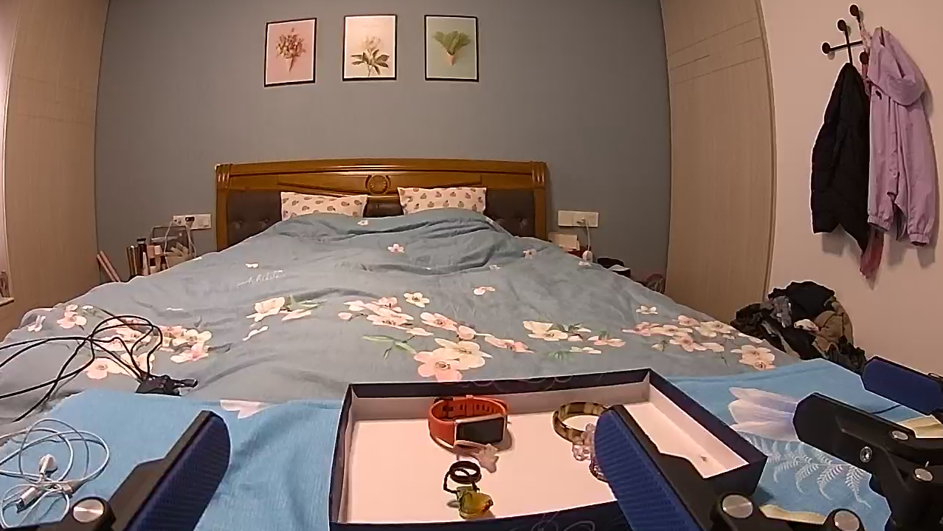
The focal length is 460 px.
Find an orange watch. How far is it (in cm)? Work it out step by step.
Position in the image: (468, 421)
Edges: (428, 426), (507, 420)
Apparent size = √((507 − 428)² + (426 − 420)²) = 79 px
Actual size ≈ 6.3 cm
Depth = focal length × actual size / apparent size = 460 × 6.3 / 79 = 36.7 cm
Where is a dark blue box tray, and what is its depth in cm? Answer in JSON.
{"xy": [337, 471], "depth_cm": 26.9}
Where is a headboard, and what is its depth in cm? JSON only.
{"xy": [379, 179], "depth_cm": 231.8}
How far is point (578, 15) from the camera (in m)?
2.229
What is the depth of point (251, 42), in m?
2.225
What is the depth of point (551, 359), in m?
0.724
